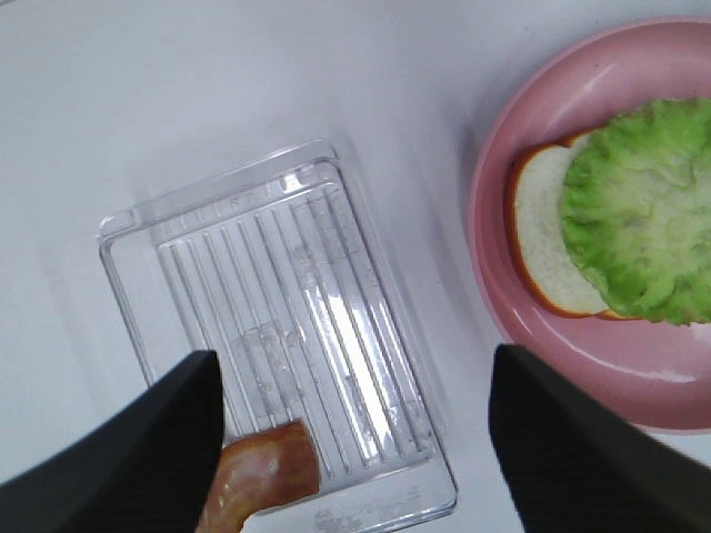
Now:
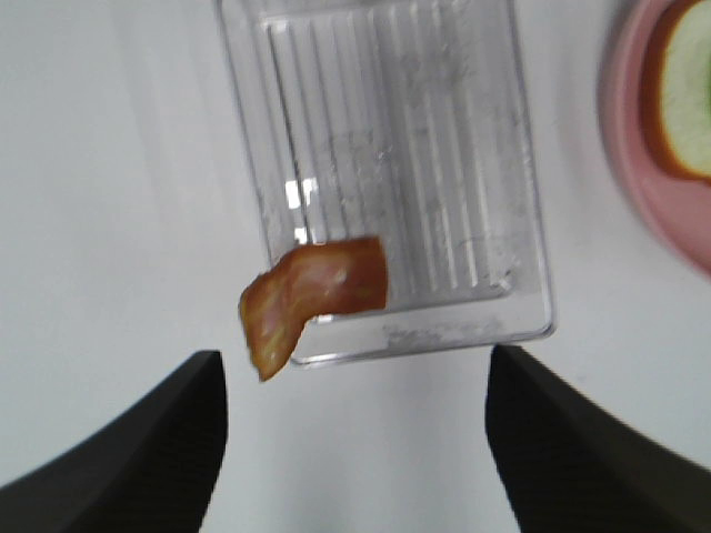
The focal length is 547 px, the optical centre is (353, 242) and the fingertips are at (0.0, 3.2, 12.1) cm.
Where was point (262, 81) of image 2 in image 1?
[174, 294]
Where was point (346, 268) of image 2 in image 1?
[276, 456]
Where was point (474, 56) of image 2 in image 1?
[353, 236]
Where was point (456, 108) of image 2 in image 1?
[346, 285]
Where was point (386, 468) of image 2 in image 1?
out of view
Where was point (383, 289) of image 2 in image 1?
[314, 472]
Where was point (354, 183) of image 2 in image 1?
[270, 371]
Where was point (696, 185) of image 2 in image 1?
[587, 320]
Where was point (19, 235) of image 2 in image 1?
out of view
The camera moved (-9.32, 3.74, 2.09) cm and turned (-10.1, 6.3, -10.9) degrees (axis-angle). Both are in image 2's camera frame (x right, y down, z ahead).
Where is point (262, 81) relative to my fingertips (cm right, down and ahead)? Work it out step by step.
Same point in image 1: (174, 294)
Lens distortion: small
Without the rotation = (174, 294) rotated by (10.1, -6.3, 10.9) degrees = (106, 155)
Shift in x = 106 - 262 = -156 px
Pixels from centre = 106 - 353 = -247 px
Depth = (focal length * move right - pixels from centre * move ahead) / shift = (547 * (-9.32) - (-247) * 2.09) / (-156) = (-5098.04 - (-516.23)) / (-156) = -4581.81 / (-156) = 29.4 cm
Right of the camera = (x - centre x) * depth / focal length = (262 - 353) * 29.4 / 547 = -4.9 cm
Down from the camera = (y - centre y) * depth / focal length = (81 - 242) * 29.4 / 547 = -8.7 cm
From the fingertips = (right, down, depth) - fingertips = (-4.9, -8.7, 29.4) - (0.0, 3.2, 12.1) = (-4.9, -11.9, 17.3) cm
Between the fingers? no
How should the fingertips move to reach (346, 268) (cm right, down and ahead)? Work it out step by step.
Same point in image 1: (276, 456)
Lens distortion: small
Without the rotation = (276, 456) rotated by (10.1, -6.3, 10.9) degrees = (189, 332)
Shift in x = 189 - 346 = -157 px
Pixels from centre = 189 - 353 = -164 px
Depth = (focal length * move right - pixels from centre * move ahead) / shift = (547 * (-9.32) - (-164) * 2.09) / (-157) = (-5098.04 - (-342.76)) / (-157) = -4755.28 / (-157) = 30.3 cm
Right of the camera = (x - centre x) * depth / focal length = (346 - 353) * 30.3 / 547 = -0.4 cm
Down from the camera = (y - centre y) * depth / focal length = (268 - 242) * 30.3 / 547 = 1.4 cm
From the fingertips = (right, down, depth) - fingertips = (-0.4, 1.4, 30.3) - (0.0, 3.2, 12.1) = (-0.4, -1.8, 18.2) cm
Between the fingers? no
